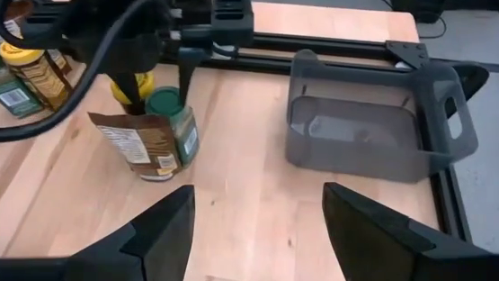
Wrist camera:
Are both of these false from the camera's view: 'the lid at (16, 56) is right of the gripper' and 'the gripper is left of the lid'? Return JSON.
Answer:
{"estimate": "yes"}
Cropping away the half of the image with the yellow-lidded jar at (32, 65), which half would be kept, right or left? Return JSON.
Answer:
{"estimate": "right"}
